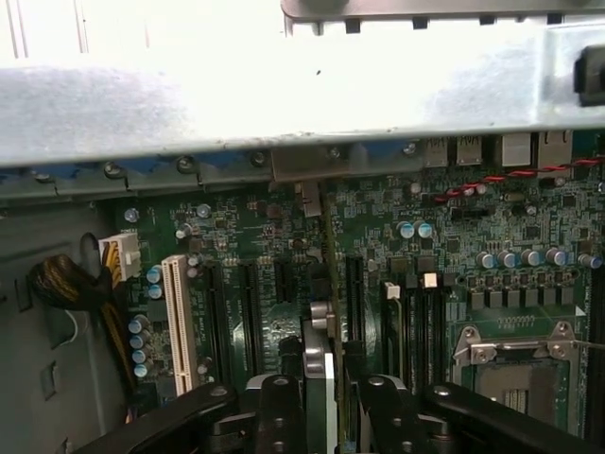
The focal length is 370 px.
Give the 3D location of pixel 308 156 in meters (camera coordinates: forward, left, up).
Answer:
(0.100, -0.002, 0.020)

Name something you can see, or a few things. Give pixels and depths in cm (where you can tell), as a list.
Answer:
- CPU socket [510, 364]: 22.1 cm
- gpu [322, 364]

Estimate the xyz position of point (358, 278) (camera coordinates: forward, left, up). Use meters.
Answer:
(0.209, -0.032, -0.026)

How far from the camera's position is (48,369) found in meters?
0.164

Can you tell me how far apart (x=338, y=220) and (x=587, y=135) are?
0.142 metres

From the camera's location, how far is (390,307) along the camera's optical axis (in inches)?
8.02

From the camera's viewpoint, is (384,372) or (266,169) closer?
(266,169)

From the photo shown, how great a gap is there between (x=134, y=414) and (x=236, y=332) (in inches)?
2.75

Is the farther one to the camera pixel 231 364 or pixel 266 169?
pixel 231 364

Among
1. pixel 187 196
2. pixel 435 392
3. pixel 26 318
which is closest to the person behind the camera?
pixel 435 392

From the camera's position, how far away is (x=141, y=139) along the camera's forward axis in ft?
0.199

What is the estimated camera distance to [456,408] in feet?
0.296

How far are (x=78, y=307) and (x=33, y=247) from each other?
0.109ft

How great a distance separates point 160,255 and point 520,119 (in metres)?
0.198

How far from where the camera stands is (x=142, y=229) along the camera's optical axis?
21.4 cm

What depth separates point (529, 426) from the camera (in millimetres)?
82

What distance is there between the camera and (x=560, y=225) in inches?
8.39

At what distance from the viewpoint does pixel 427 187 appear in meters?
0.210
